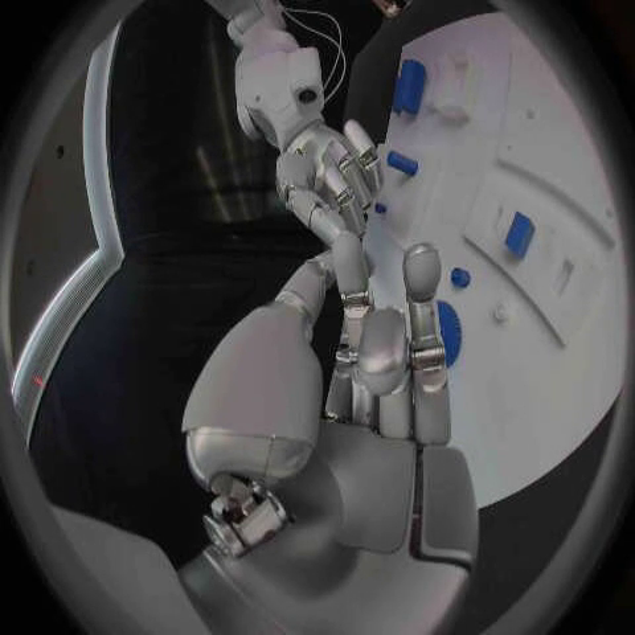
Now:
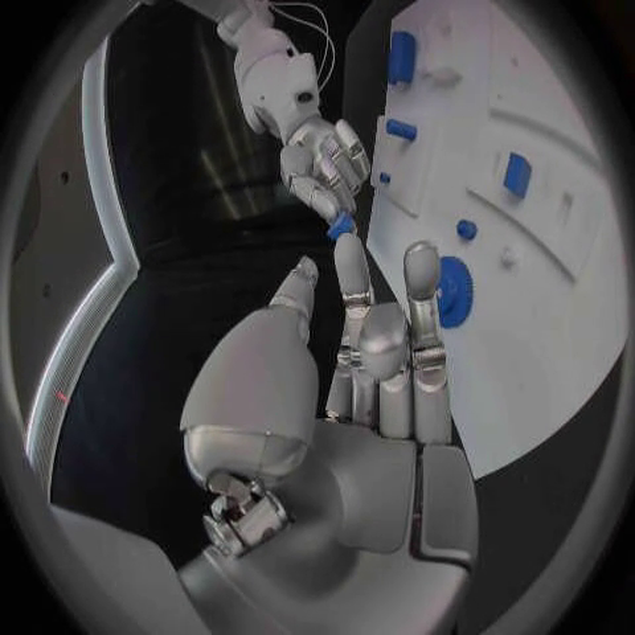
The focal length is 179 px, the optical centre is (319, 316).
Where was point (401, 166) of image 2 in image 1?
[398, 199]
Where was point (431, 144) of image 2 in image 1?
[432, 183]
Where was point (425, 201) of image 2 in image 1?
[420, 240]
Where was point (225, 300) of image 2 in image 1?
[208, 304]
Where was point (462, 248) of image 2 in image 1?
[454, 294]
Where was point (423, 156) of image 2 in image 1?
[423, 194]
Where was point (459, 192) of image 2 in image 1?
[456, 238]
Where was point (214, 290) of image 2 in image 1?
[199, 291]
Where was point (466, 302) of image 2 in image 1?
[453, 350]
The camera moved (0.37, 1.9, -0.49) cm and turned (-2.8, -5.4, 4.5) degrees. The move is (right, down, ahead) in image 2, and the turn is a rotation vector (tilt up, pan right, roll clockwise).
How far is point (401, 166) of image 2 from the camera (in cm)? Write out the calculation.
In image 1: (398, 199)
Lens distortion: too large to triangulate
Depth by eye ~ 19.8 cm
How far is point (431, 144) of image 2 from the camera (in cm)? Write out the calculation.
In image 1: (432, 183)
Lens distortion: too large to triangulate
Depth by eye ~ 14.2 cm
